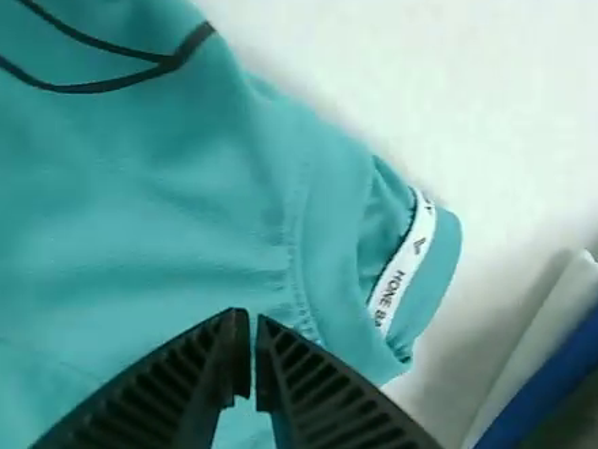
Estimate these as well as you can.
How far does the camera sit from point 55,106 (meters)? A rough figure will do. 0.19 m from the camera.
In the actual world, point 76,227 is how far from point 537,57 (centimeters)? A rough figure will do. Straight line: 16 cm.
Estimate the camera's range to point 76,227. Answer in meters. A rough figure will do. It's about 0.19 m away.
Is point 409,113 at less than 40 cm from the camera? yes
